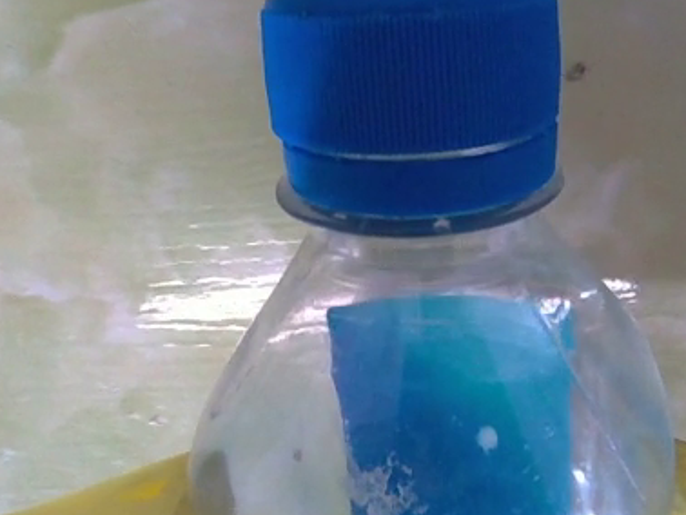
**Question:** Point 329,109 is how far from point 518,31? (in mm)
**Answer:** 21 mm

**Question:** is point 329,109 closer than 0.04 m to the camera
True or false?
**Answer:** False

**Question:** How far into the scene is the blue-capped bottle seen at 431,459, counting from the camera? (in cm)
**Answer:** 7.3 cm

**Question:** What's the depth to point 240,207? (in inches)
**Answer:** 5.0 in

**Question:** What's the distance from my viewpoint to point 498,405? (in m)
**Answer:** 0.072 m

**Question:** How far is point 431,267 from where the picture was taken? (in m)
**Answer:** 0.077 m

